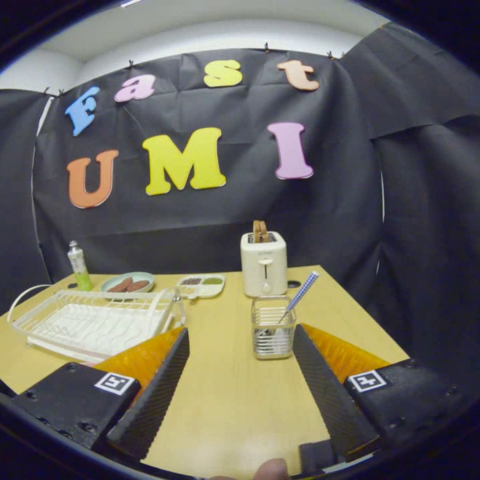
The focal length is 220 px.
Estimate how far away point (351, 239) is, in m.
0.897
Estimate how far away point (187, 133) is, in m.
0.788
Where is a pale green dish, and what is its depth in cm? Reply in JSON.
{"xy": [128, 283], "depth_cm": 69.6}
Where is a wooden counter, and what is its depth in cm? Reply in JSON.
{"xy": [221, 393], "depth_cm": 23.6}
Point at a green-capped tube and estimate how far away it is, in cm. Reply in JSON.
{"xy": [78, 265], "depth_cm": 60.2}
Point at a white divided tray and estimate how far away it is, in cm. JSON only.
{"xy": [201, 285], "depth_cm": 67.9}
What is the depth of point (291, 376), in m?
0.266
